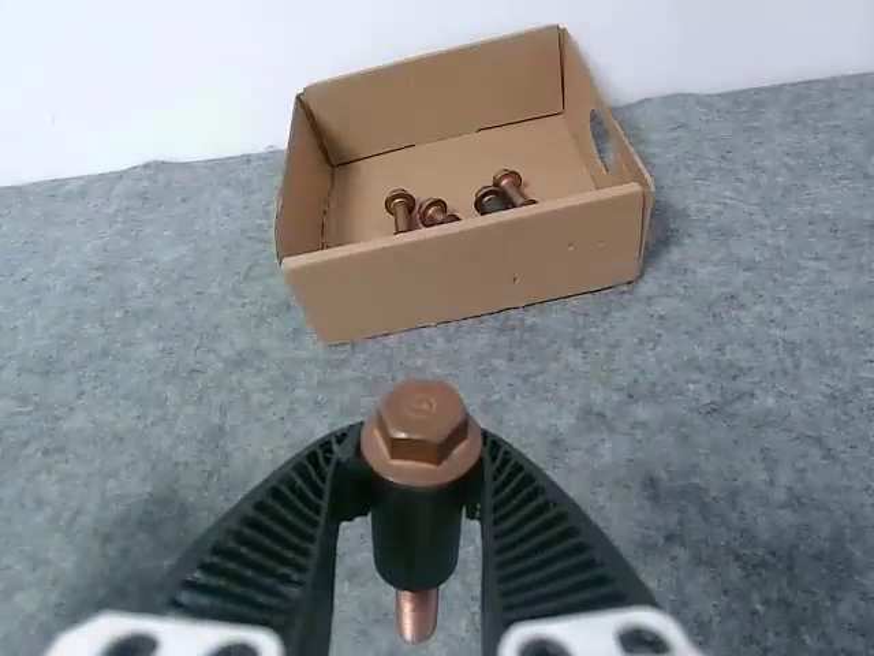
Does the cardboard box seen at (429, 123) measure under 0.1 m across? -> no
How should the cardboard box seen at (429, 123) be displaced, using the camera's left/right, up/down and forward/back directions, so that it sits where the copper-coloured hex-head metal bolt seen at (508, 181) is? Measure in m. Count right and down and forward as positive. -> +0.054, +0.056, -0.055
